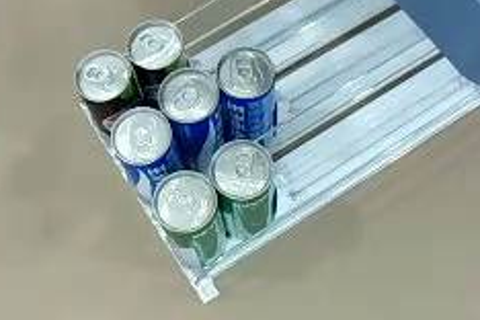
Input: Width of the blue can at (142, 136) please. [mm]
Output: 46
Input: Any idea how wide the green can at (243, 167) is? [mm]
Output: 44
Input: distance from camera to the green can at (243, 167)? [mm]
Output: 598
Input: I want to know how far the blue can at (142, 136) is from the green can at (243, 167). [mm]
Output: 88
